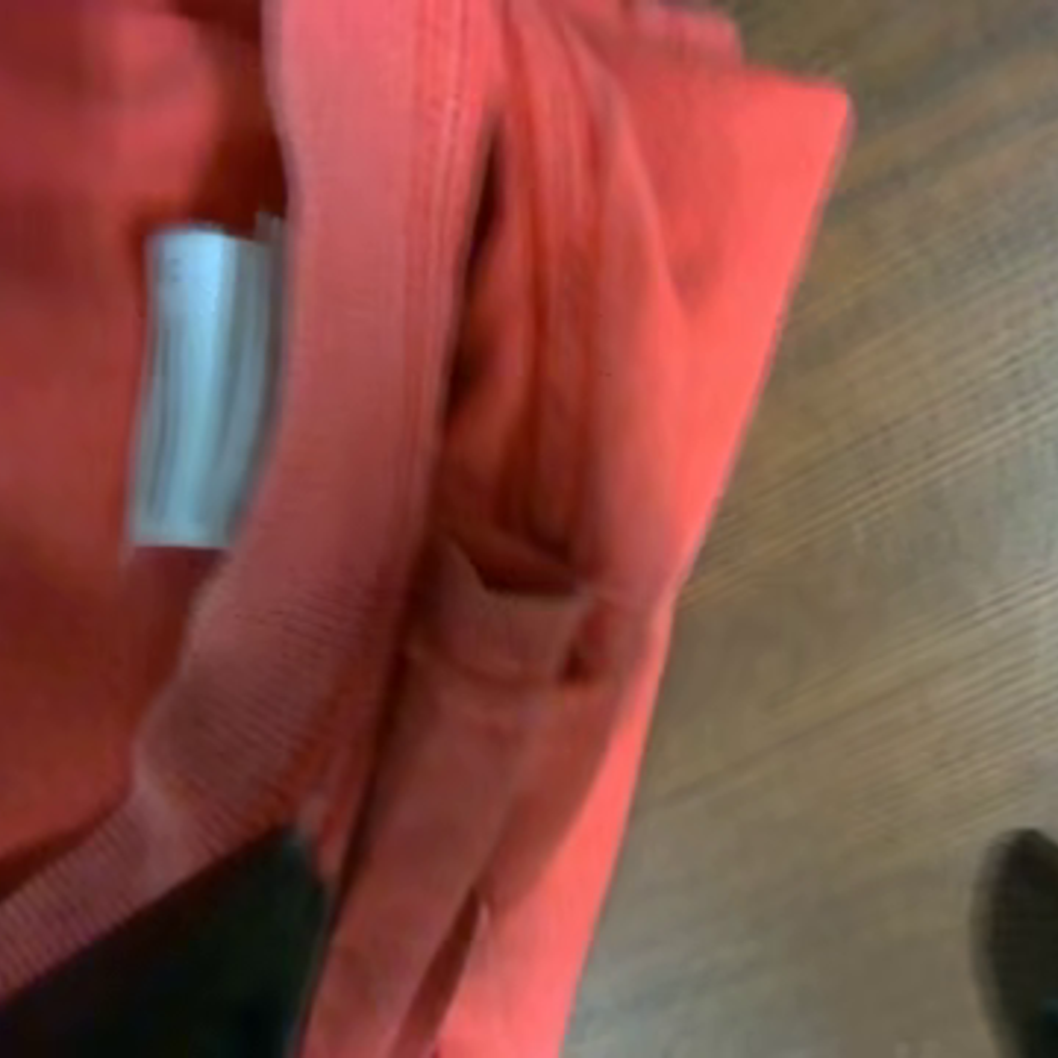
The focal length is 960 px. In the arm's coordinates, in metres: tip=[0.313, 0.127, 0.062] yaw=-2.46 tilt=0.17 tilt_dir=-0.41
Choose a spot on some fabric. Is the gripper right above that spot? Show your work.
Fabric: pixel (42, 706)
Where the gripper would land: (685, 613)
Gap right in the picture ≈ -0.071 m
Gap up in the picture ≈ 0.009 m (as if seen from straight overhead; perspective puts the point's pixel below the landing spot)
Picture right, in the arm's axes = (cos(yaw), sin(yaw)) = (cos(-2.46), sin(-2.46)) = (-0.777, -0.630)
Picture up, in the arm's axes = (-sin(yaw), cos(yaw)) = (0.630, -0.777)
Move = gap right × picture right + gap up × picture up = -0.071 × (-0.777, -0.630) + 0.009 × (0.630, -0.777) = (0.061, 0.038) m
Goal = tip + move = (0.313, 0.127) + (0.061, 0.038) = (0.374, 0.165) m
Length of the move = √(0.061² + 0.038²) = 0.072 m
Lined up (within 0.02 m)? 0.072 ≥ 0.02, so no
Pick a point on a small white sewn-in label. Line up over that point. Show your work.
Small white sewn-in label: pixel (210, 265)
Where the gripper would land: (685, 613)
Gap right in the picture ≈ -0.048 m
Gap up in the picture ≈ 0.058 m
Picture right, in the arm's axes = (cos(yaw), sin(yaw)) = (cos(-2.46), sin(-2.46)) = (-0.777, -0.630)
Picture up, in the arm's axes = (-sin(yaw), cos(yaw)) = (0.630, -0.777)
Move = gap right × picture right + gap up × picture up = -0.048 × (-0.777, -0.630) + 0.058 × (0.630, -0.777) = (0.074, -0.015) m
Goal = tip + move = (0.313, 0.127) + (0.074, -0.015) = (0.387, 0.112) m
Length of the move = √(0.074² + (-0.015)²) = 0.076 m
Lined up already (within 0.02 m)? 0.076 ≥ 0.02, so no
